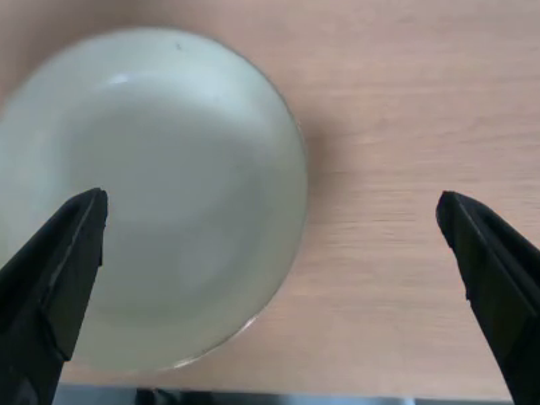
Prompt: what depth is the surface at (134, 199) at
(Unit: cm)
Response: 19.3 cm

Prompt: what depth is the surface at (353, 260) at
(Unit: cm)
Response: 18.3 cm

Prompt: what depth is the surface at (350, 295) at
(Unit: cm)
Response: 17.9 cm

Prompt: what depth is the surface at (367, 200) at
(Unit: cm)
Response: 19.1 cm

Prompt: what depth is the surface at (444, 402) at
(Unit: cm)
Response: 16.8 cm

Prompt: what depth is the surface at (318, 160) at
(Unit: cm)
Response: 19.6 cm

